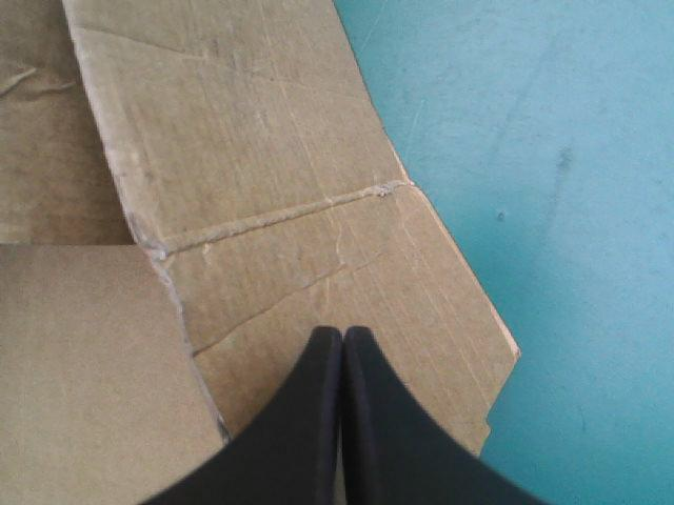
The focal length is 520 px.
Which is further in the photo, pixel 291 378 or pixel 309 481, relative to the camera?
pixel 291 378

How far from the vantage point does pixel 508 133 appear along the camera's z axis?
24.7 cm

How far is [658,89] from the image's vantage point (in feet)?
0.757

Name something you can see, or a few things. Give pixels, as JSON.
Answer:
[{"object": "box", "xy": [241, 136]}]

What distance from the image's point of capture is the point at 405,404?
8.6 cm

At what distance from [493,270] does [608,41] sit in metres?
0.115

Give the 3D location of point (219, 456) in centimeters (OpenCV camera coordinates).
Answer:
(-1.6, 3.1, 7.0)

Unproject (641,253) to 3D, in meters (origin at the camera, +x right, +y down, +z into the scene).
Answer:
(0.137, 0.011, 0.235)

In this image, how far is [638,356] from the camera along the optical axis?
236 mm

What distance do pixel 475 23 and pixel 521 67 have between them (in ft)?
0.100

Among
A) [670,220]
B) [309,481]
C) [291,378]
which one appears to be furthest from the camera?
[670,220]

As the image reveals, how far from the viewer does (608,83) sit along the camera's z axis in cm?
23.6

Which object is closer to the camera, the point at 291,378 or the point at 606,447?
the point at 291,378

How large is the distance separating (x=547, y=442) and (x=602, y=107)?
157 millimetres

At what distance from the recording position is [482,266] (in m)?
0.253

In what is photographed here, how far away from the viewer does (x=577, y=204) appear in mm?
241

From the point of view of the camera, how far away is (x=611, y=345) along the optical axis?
0.785 feet

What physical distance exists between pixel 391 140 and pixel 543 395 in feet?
0.467
